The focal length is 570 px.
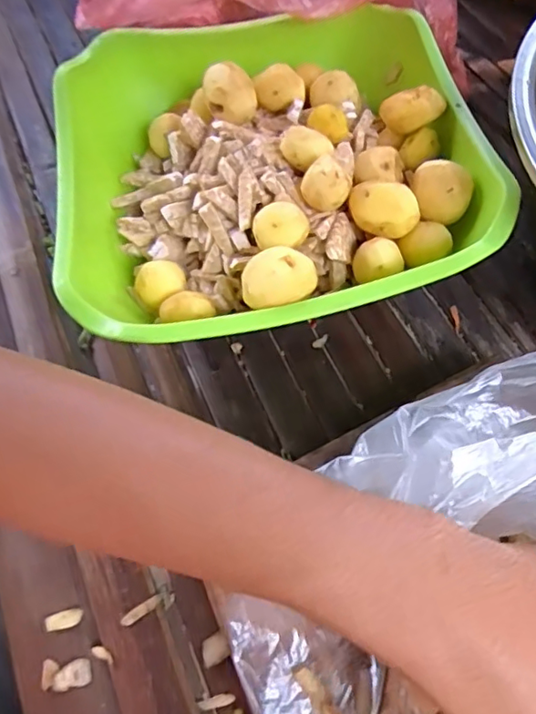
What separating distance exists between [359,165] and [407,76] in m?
0.143

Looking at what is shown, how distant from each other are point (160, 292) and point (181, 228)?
0.170ft

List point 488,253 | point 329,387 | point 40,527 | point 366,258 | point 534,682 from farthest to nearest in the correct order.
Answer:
point 329,387 → point 366,258 → point 488,253 → point 40,527 → point 534,682

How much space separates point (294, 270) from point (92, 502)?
0.547ft

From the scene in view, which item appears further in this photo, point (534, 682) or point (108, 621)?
point (108, 621)

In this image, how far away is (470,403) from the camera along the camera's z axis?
0.845 feet

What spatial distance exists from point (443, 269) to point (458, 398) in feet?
0.295

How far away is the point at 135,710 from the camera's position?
313 mm

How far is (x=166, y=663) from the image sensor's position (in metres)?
0.320

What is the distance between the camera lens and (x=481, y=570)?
194mm

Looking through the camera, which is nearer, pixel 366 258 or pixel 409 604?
pixel 409 604

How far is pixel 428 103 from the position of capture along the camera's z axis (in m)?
0.384

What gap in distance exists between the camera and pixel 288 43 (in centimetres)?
45.4

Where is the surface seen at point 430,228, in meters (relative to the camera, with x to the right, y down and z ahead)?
(0.106, -0.084, 0.357)

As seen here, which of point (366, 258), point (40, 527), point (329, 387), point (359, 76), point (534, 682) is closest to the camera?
point (534, 682)

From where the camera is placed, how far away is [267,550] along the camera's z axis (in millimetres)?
198

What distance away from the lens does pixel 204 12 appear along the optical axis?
0.477 m

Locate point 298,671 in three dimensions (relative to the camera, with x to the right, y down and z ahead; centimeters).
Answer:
(1.5, 14.2, 26.8)

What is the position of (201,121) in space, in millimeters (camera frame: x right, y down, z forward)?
(-47, -173, 415)

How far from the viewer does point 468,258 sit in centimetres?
31.5

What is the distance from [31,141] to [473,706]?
1.823 feet

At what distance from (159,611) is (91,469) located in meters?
0.154

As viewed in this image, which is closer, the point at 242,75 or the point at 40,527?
the point at 40,527
